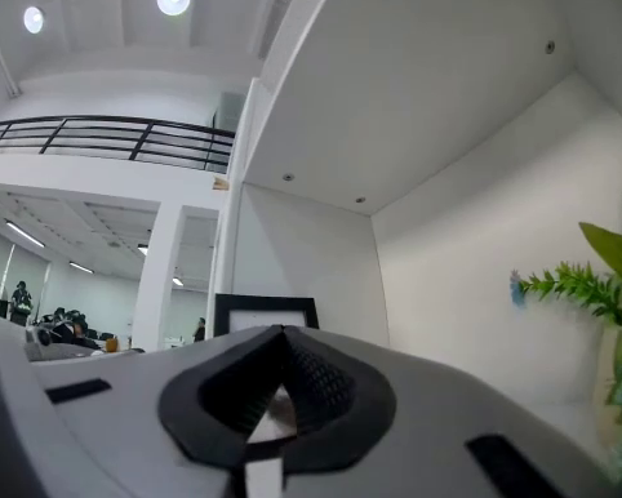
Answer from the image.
The range offset of point (163, 115) beyond point (245, 301) is 73.1 in.
The range offset of point (230, 123) beyond point (338, 105) is 111.9 in.
The range offset of point (256, 58) beyond point (391, 299) is 73.7 in.
Point (294, 248) is at a depth of 10.1 in.
